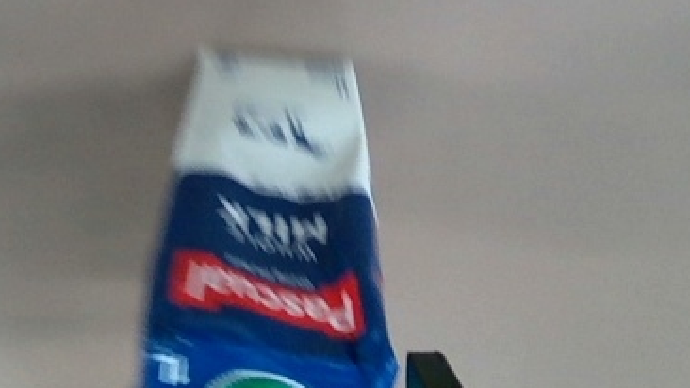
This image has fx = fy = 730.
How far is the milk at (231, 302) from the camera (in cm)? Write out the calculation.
Real size ~ 7.0 cm
Edge pixels: (148, 297), (385, 313)
Size in pixels = sqrt((385 - 148)**2 + (313 - 297)**2) = 238 px
Depth = focal length * real size / size in pixels = 730 * 7.0 / 238 = 21.5 cm
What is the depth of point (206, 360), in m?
0.196
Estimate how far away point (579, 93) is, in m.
0.356
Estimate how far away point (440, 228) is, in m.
0.389
